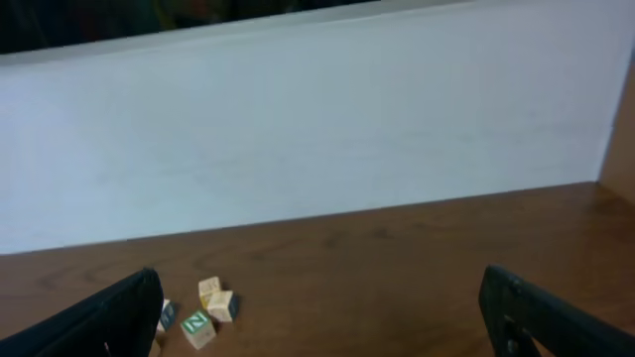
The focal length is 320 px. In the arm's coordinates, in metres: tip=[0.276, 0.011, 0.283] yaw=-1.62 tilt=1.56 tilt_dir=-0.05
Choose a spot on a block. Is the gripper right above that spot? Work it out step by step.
Block: pixel (199, 331)
Going straight down, the gripper lands: below the image
Offset right in the image ≈ -0.192 m
Offset up in the image ≈ 0.218 m
Image right, in the arm's axes = (cos(yaw), sin(yaw)) = (cos(-1.62), sin(-1.62)) = (-0.049, -0.999)
Image up, in the arm's axes = (-sin(yaw), cos(yaw)) = (0.999, -0.049)
Move = offset right · image right + offset up · image up = -0.192 · (-0.049, -0.999) + 0.218 · (0.999, -0.049) = (0.227, 0.181) m
Target = tip + move = (0.276, 0.011) + (0.227, 0.181) = (0.503, 0.192) m
Distance to move = √(0.227² + 0.181²) = 0.290 m
Lined up (within 0.02 m)? 0.290 ≥ 0.02, so no
